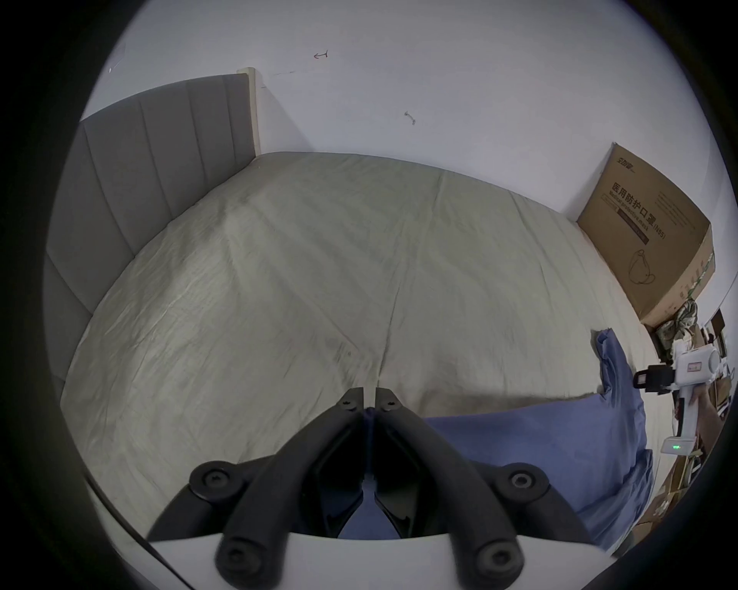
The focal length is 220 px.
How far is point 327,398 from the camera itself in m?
0.192

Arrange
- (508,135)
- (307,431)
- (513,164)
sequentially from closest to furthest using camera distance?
(307,431), (508,135), (513,164)

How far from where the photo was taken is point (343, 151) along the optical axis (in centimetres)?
71.3

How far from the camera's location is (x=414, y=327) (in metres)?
0.254

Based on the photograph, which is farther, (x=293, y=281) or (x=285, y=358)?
(x=293, y=281)

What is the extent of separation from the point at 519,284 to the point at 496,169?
2.085 feet

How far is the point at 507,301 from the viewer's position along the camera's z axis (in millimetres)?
299

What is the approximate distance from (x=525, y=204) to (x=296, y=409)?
910mm

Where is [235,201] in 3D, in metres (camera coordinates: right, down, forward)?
(-0.316, -0.223, 0.420)

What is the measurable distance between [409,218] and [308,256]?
8.67 inches

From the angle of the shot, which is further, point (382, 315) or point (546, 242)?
point (546, 242)

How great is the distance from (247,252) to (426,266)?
28.4cm

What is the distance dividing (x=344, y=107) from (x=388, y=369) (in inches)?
32.83

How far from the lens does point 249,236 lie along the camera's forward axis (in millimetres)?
336

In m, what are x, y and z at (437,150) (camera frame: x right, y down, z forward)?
(0.255, -0.538, 0.669)

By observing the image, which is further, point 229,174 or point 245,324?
point 229,174

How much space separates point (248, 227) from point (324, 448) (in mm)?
400

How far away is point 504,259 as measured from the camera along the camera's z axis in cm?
37.1

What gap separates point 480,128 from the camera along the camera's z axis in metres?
0.568

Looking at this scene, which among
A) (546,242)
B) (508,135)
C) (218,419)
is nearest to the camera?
(218,419)

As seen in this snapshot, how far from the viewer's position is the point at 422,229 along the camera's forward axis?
0.391 metres

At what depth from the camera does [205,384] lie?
17.8 cm

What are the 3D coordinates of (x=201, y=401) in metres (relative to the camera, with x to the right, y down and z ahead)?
(-0.175, 0.111, 0.166)
